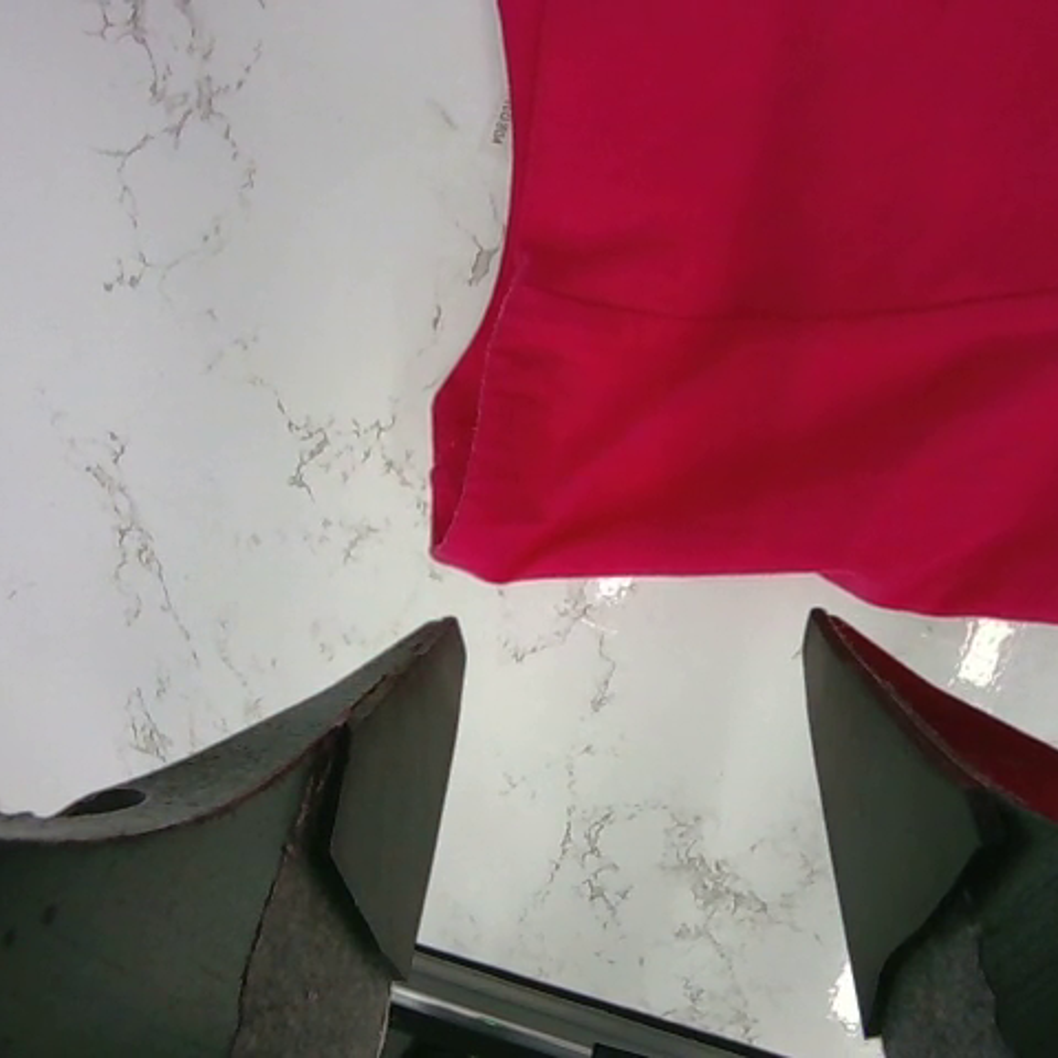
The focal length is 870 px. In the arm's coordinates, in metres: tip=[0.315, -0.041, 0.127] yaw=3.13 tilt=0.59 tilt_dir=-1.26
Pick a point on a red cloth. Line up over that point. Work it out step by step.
Red cloth: at (926, 303)
Where the gripper would land: (702, 495)
Offset right in the picture ≈ 0.055 m
Offset up in the picture ≈ 0.051 m
Picture right, in the arm's axes = (cos(yaw), sin(yaw)) = (cos(3.13), sin(3.13)) = (-1.000, 0.012)
Picture up, in the arm's axes = (-sin(yaw), cos(yaw)) = (-0.012, -1.000)
Move = offset right · picture right + offset up · picture up = 0.055 · (-1.000, 0.012) + 0.051 · (-0.012, -1.000) = (-0.056, -0.050) m
Goal = tip + move = (0.315, -0.041) + (-0.056, -0.050) = (0.259, -0.091) m
Length of the move = √((-0.056)² + (-0.050)²) = 0.075 m
Lined up before moving (within 0.02 m)? 0.075 ≥ 0.02, so no
